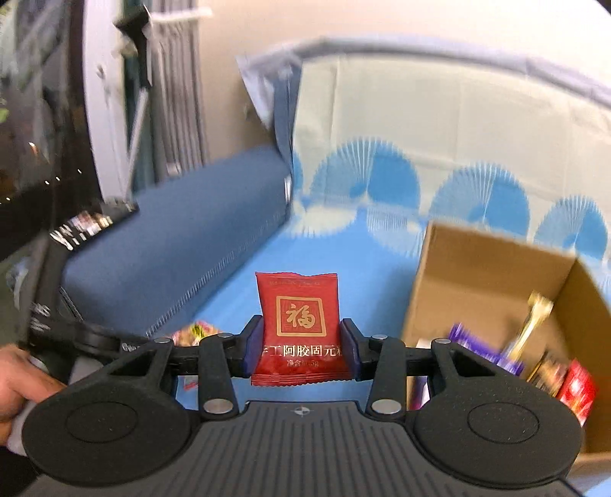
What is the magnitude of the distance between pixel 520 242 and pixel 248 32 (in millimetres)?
988

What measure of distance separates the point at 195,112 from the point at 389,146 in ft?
2.39

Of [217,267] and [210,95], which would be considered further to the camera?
[210,95]

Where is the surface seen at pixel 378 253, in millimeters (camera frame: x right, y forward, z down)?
(154, 573, -6)

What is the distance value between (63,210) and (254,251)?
0.92 metres

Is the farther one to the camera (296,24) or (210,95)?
(210,95)

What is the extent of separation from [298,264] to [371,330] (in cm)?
20.4

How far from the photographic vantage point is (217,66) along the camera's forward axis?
840mm

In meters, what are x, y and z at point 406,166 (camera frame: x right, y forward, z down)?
(0.245, 0.618, -0.212)

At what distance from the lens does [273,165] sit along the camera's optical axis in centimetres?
65.4

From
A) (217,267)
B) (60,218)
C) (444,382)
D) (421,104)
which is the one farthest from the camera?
(60,218)

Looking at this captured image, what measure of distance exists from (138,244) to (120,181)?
81.2 cm

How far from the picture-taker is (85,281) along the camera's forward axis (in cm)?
25.3

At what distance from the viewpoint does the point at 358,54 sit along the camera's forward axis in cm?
58.2

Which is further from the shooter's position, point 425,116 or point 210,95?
point 210,95

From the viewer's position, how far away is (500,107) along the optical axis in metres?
0.49

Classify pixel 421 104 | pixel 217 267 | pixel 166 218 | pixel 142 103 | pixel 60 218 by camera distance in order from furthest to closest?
pixel 60 218 > pixel 142 103 > pixel 421 104 > pixel 217 267 > pixel 166 218

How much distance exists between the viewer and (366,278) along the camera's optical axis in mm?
502

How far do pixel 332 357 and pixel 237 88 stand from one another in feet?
3.28

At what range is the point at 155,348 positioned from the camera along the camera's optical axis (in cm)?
8.2

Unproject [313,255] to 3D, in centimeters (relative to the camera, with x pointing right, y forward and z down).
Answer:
(2.1, 57.3, -0.1)

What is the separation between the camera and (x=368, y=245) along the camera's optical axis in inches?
23.78

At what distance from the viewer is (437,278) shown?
437 mm
